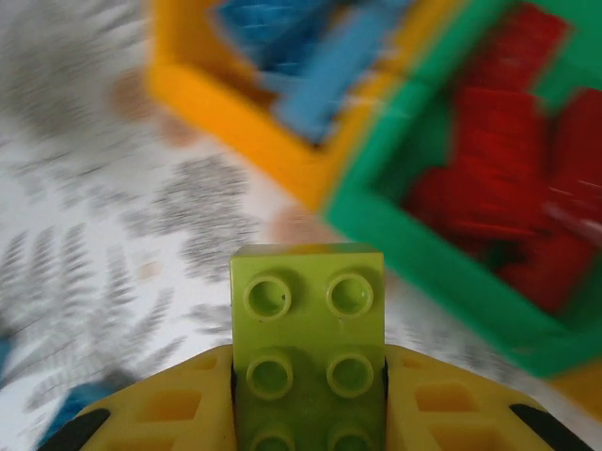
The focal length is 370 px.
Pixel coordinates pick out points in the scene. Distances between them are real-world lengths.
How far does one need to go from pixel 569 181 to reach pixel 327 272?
0.152 meters

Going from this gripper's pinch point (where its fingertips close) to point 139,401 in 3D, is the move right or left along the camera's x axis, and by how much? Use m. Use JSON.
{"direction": "left", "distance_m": 0.030}

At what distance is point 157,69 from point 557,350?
0.226 meters

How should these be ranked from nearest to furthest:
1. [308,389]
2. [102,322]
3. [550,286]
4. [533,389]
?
[308,389] < [550,286] < [533,389] < [102,322]

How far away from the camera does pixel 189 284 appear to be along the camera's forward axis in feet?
0.686

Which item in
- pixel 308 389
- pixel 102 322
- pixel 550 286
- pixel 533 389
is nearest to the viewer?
pixel 308 389

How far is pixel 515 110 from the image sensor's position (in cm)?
17.8

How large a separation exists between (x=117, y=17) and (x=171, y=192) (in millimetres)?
139

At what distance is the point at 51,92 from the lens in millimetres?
246

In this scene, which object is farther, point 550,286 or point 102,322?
point 102,322

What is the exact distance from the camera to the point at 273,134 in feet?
0.570

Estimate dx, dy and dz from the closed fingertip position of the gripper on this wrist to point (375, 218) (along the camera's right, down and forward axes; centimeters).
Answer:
(3.0, -3.9, 6.7)

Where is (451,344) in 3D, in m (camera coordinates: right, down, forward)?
(0.076, 0.062, 0.189)

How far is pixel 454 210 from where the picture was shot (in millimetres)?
175

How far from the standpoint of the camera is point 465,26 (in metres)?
0.138

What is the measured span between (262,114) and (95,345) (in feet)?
0.524

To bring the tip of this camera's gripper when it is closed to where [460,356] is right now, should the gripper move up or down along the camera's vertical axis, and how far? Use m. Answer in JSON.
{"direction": "down", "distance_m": 0.032}

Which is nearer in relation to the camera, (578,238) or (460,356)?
(578,238)

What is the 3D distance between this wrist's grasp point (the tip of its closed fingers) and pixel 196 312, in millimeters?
129

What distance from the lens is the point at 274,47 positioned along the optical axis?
0.618 feet

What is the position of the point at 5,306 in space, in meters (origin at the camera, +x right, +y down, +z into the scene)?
(-0.178, 0.049, 0.217)

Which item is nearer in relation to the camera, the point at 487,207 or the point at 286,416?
the point at 286,416

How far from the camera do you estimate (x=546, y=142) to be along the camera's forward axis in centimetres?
17.7

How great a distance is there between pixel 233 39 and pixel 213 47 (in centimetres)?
2.5

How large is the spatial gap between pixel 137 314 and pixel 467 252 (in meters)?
0.180

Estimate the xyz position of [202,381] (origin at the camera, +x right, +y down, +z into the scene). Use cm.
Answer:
(-2.0, 3.1, 7.2)

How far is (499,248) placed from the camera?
7.01 inches
